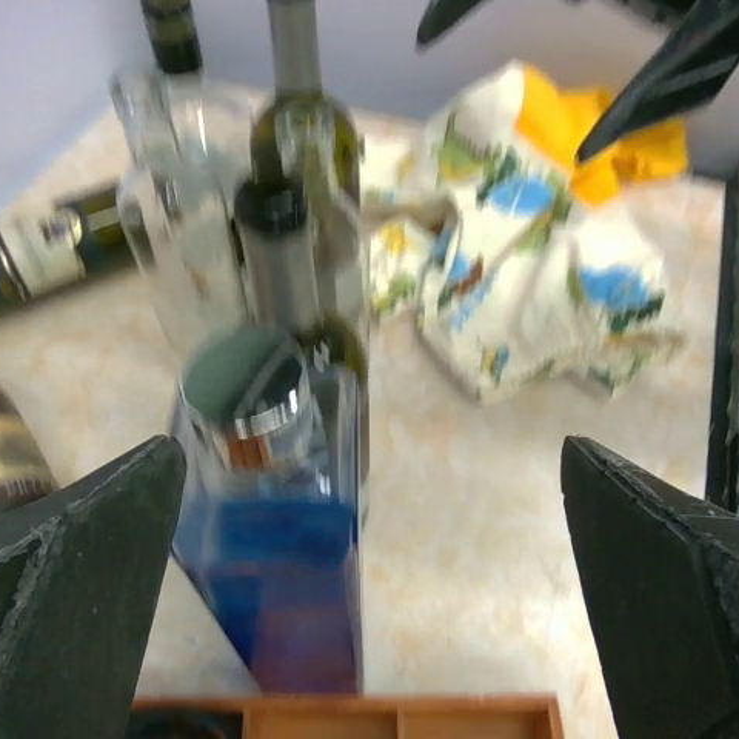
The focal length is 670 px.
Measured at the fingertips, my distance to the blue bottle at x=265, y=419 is 1.3 inches.
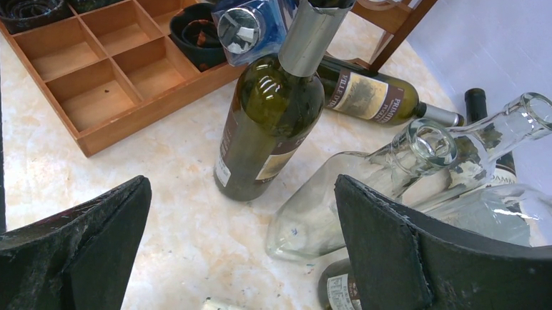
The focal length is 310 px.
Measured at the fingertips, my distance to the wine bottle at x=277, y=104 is 3.8 inches.
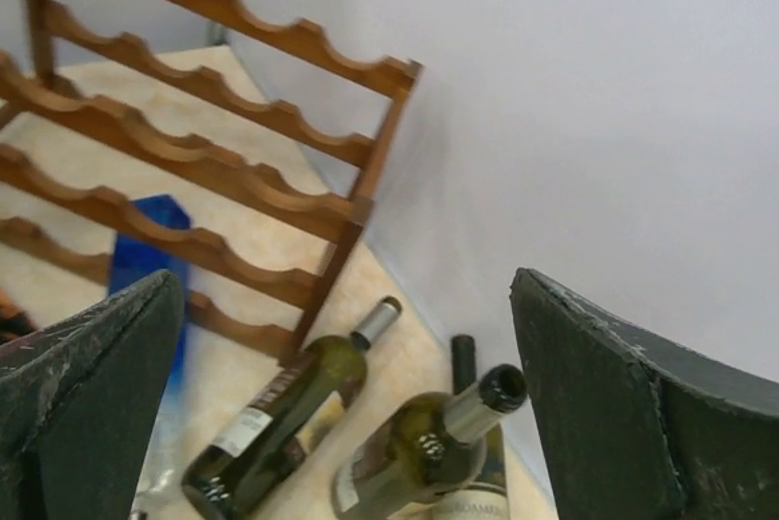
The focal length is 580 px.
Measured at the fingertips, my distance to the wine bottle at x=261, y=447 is 16.1 inches.
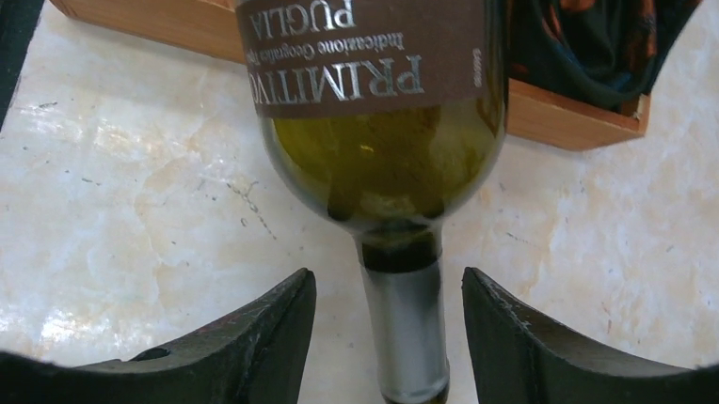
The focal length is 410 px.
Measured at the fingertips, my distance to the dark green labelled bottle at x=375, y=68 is 3.2 inches.
